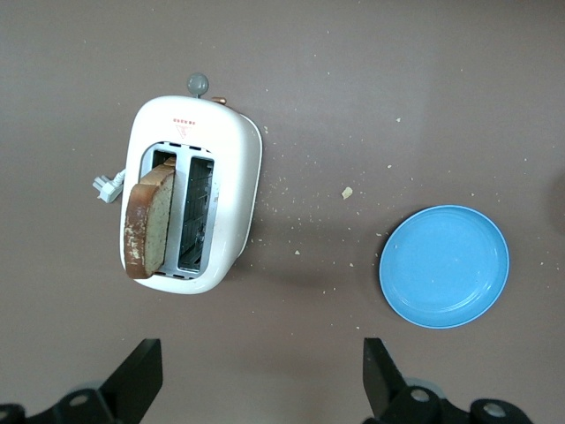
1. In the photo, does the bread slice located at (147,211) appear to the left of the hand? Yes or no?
Yes.
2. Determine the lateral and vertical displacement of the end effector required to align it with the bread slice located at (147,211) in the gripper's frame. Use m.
Left 0.114 meters; up 0.053 meters.
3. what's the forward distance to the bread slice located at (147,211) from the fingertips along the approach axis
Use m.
0.148 meters.
